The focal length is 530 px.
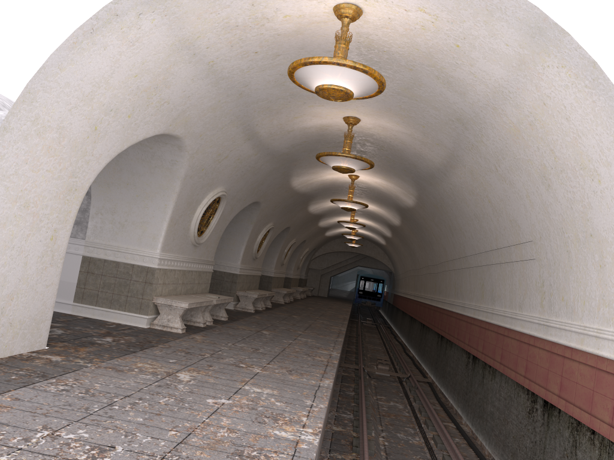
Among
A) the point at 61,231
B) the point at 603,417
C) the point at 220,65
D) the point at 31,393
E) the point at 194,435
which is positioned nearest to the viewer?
the point at 194,435

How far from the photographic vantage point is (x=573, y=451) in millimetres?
5459

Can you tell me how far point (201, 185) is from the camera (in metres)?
9.26

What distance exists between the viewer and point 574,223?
555 centimetres

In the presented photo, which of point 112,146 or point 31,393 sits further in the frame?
point 112,146

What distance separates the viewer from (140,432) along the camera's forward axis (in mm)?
3707

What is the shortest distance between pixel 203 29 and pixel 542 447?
6.07 meters

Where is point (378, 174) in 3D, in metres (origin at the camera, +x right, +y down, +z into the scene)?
(1.74, -1.36, 13.00)

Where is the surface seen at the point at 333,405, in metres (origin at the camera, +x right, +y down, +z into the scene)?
(0.49, 3.24, 9.81)

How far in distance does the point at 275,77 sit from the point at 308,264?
2610 centimetres

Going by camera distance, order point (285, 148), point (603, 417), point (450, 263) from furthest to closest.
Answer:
1. point (450, 263)
2. point (285, 148)
3. point (603, 417)

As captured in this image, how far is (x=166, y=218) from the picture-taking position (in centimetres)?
866

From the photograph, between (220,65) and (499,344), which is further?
(499,344)

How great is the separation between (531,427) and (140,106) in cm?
617

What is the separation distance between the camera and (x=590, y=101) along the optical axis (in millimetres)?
4363

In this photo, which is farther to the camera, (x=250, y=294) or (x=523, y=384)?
(x=250, y=294)

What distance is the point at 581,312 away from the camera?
551 centimetres

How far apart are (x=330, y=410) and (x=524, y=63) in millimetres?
6724

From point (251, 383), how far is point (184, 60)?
11.9ft

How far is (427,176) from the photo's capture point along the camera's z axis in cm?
1058

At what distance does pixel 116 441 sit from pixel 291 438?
1334 millimetres

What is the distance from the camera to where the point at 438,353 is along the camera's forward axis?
1447 centimetres

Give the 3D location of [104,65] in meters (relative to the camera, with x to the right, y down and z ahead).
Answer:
(-1.92, -1.56, 5.03)
